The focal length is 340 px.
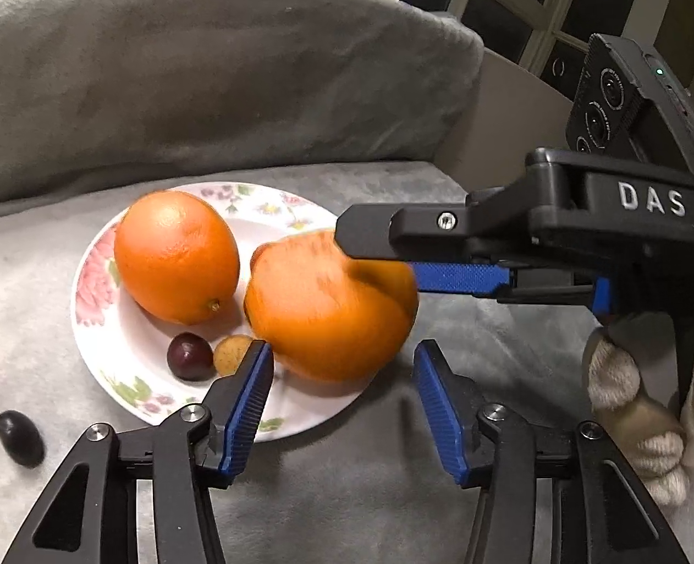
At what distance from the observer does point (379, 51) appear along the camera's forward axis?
10.87 inches

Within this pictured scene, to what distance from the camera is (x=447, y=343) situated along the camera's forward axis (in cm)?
21.6

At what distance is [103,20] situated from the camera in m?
0.13

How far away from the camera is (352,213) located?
0.359 feet

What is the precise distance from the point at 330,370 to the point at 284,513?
0.233 ft

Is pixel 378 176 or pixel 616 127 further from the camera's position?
pixel 378 176

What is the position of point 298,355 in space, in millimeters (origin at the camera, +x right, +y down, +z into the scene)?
(-19, 29, 129)

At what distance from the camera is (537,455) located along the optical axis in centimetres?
6.6

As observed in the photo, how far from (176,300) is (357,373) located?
0.288ft

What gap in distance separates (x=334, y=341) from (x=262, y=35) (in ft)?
0.79

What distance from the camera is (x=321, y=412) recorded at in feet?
0.45

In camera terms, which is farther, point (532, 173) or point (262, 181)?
point (262, 181)

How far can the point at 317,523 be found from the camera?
12.2 centimetres

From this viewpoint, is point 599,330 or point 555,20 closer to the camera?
point 599,330

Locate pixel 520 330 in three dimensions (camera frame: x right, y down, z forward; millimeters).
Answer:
(138, 40, 243)

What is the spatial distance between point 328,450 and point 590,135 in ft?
0.65

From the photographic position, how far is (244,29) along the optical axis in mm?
199
